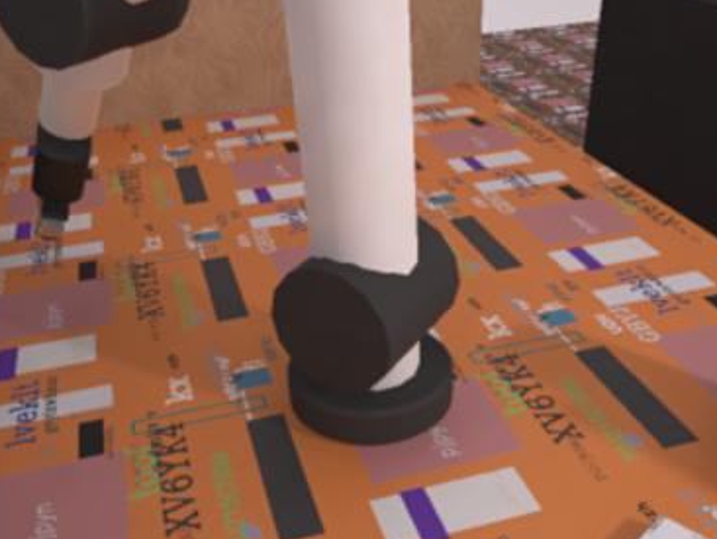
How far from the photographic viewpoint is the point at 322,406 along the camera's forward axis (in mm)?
609

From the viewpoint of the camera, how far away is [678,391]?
2.176 ft

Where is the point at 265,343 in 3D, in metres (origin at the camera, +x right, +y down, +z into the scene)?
(-0.087, 0.071, 0.747)

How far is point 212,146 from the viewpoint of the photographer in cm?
122.6

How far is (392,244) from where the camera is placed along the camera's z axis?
1.865ft

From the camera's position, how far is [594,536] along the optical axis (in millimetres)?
528

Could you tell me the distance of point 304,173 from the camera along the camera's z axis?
0.566 metres

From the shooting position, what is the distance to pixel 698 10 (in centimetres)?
125.5

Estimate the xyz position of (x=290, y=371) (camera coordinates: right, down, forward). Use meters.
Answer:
(-0.055, 0.084, 0.648)

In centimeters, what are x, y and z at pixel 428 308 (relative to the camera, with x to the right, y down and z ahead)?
(5.2, 3.0, 60.2)

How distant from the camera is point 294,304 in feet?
1.939

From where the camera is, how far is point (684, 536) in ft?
1.672
